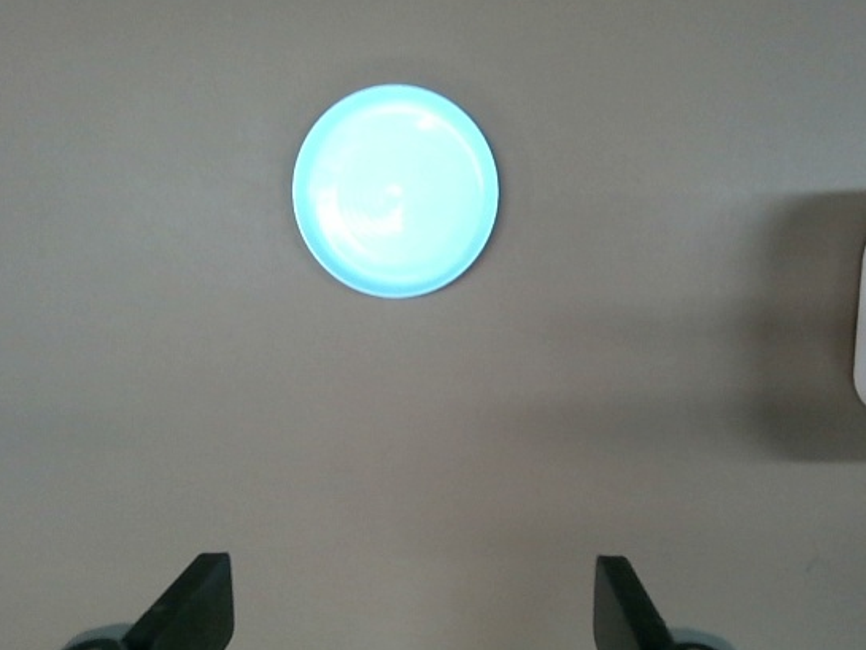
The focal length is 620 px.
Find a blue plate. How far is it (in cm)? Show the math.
Position in the image: (394, 188)
Endpoints: (362, 90), (429, 291)
Size in the image = sqrt((429 - 362)^2 + (291 - 90)^2) = 212 px
Physical size: about 18.6 cm
Distance from the camera = focal length * physical size / size in the image = 620 * 18.6 / 212 = 54.4 cm
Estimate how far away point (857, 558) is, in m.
0.613
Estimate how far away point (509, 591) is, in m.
0.629
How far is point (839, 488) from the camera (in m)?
0.603
